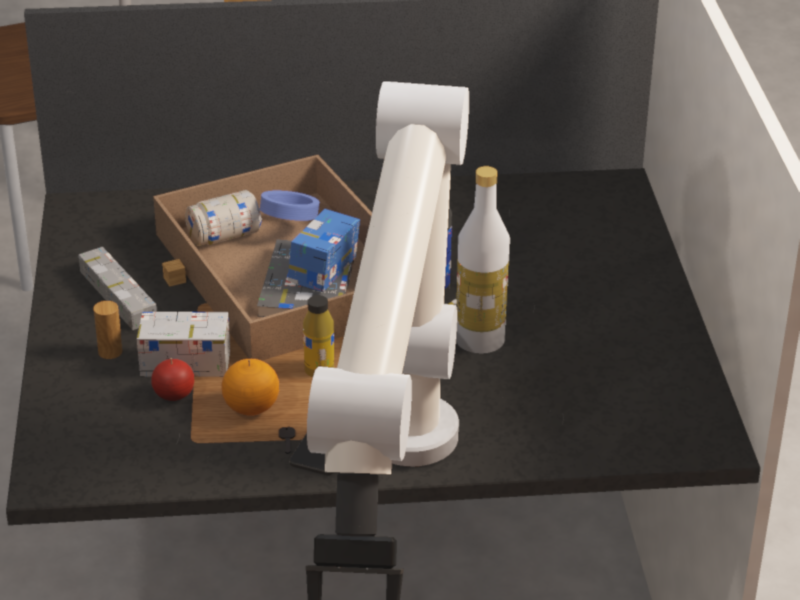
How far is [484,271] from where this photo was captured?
2.711 metres

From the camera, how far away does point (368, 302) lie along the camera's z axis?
2.222 metres

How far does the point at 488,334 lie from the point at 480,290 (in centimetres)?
8.4

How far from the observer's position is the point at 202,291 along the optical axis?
290.9 centimetres

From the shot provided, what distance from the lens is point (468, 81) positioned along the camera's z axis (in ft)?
10.555

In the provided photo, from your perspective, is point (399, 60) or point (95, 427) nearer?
point (95, 427)

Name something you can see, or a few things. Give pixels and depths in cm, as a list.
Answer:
- cylinder [108, 329]: 274.9 cm
- box [116, 285]: 288.0 cm

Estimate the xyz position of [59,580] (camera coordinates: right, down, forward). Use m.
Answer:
(-0.632, 0.521, 3.393)

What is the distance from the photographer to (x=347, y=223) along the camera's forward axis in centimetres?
291.9

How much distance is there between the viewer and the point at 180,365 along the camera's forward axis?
8.778 feet

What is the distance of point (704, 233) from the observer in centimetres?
284.1

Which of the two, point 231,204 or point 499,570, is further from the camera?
point 499,570

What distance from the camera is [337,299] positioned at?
109.69 inches

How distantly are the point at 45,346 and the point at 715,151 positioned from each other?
106.2cm

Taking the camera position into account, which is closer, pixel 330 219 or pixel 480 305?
pixel 480 305

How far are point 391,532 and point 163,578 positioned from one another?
442mm

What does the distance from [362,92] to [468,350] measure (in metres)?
0.625

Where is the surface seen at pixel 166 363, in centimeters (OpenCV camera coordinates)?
(-34.2, 9.3, 267.8)
